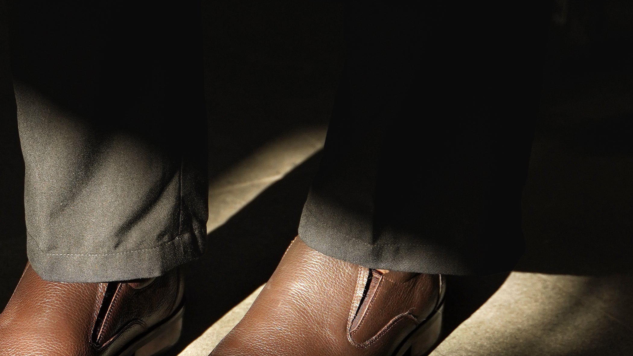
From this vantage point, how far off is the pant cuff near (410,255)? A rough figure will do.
Close to 141cm.

